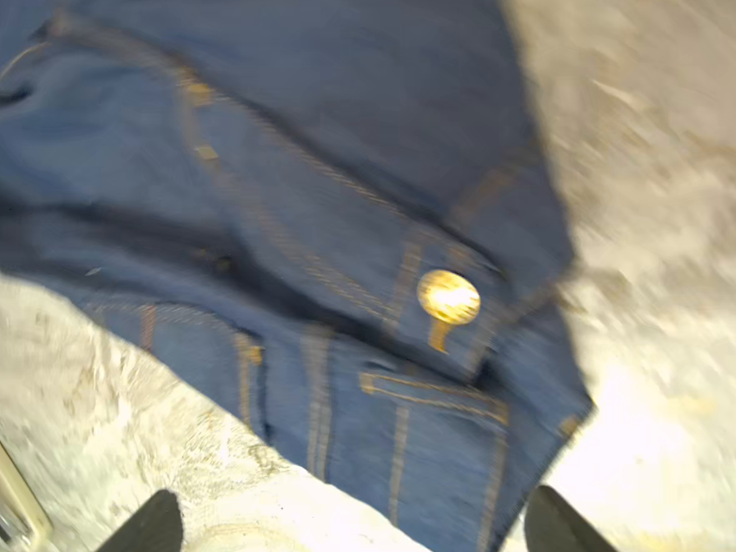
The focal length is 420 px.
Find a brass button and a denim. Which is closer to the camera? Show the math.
Brass button: pixel (448, 297), depth ≈ 18.0 cm
Denim: pixel (216, 100), depth ≈ 21.8 cm
Compare the depths: 18.0 < 21.8
Closer to the camera: brass button
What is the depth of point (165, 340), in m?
0.25
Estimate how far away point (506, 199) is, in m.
0.17
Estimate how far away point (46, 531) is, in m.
0.37
